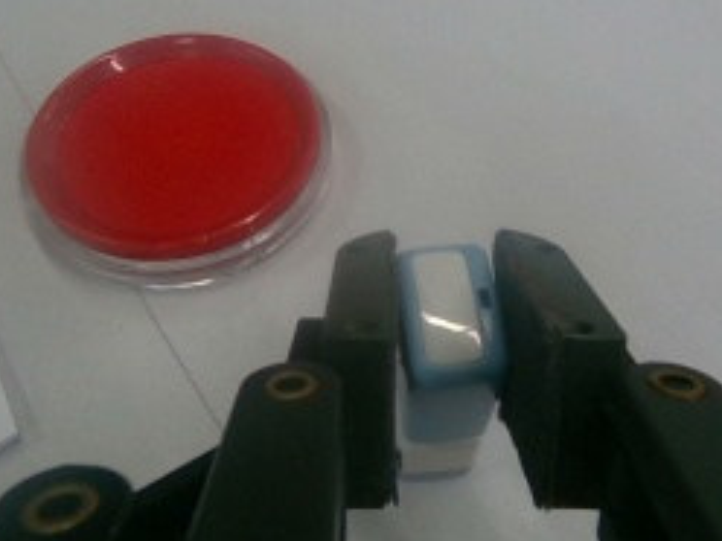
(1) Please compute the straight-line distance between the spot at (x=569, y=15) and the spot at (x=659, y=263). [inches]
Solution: roughly 3.9in
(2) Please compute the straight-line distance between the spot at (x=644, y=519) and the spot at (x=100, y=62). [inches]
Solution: roughly 6.9in
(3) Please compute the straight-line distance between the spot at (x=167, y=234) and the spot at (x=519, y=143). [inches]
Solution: roughly 4.0in
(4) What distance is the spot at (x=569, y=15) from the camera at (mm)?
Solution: I'd say 214mm.
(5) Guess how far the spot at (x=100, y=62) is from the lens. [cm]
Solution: Around 17.9cm.
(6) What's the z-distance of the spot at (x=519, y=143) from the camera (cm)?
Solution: Somewhere near 18.5cm.
